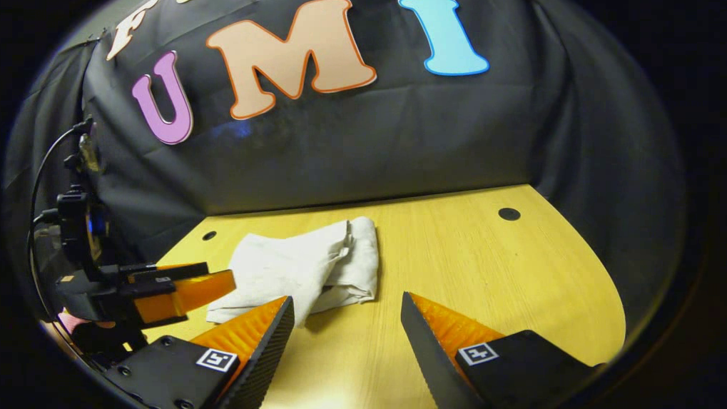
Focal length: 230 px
how far is it the spot at column 332, row 205 to the spot at column 354, row 301
Give it in centimeters. No need to be exact.
Answer: 39 cm
Distance, the spot at column 519, row 310 to the spot at column 442, row 350 in centimeters? No need to be exact.
Answer: 28 cm
Checking: how far is the spot at column 438, row 281 from the spot at column 315, row 36 in centimeters? No need to be exact.
Answer: 62 cm
Tell me: the spot at column 315, row 36 or the spot at column 519, row 310, which is nearer the camera?
Answer: the spot at column 519, row 310
